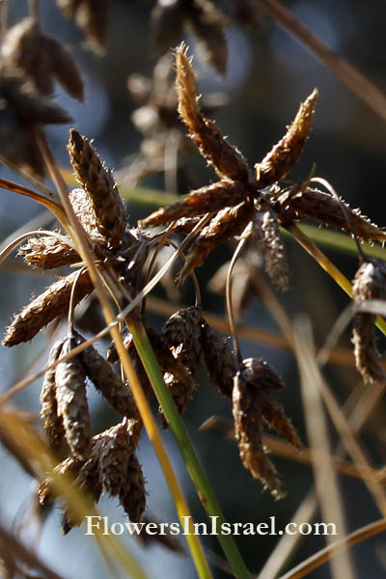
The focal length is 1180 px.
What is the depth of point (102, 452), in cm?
15.5
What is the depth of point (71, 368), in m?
0.153
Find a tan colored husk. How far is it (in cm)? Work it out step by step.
Position in the image: (205, 125)
Edges: (176, 51), (234, 179)
Size in pixels = √((234 − 176)² + (179 − 51)²) = 141 px
Actual size ≈ 2.0 cm
Depth = focal length × actual size ÷ size in pixels = 1180 × 2.0 ÷ 141 = 16.7 cm
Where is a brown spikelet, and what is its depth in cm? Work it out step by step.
Position in the image: (254, 415)
Edges: (253, 358), (274, 497)
Size in pixels = √((274 − 253)² + (497 − 358)²) = 141 px
Actual size ≈ 1.8 cm
Depth = focal length × actual size ÷ size in pixels = 1180 × 1.8 ÷ 141 = 15.1 cm
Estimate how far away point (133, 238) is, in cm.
16.6
